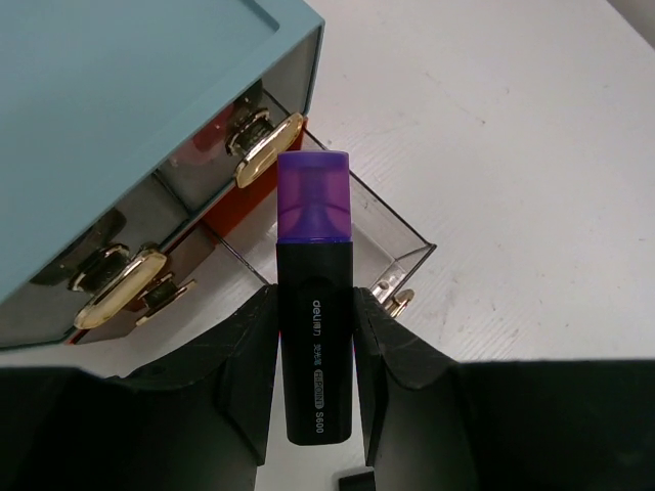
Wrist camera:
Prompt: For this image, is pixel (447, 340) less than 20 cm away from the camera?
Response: no

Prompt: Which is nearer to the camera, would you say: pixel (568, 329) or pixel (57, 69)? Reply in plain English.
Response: Pixel (57, 69), it seems.

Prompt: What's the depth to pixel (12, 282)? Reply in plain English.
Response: Approximately 11.6 cm.

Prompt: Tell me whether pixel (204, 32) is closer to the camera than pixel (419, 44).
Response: yes

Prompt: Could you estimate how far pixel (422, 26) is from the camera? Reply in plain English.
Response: Looks like 31.9 cm.

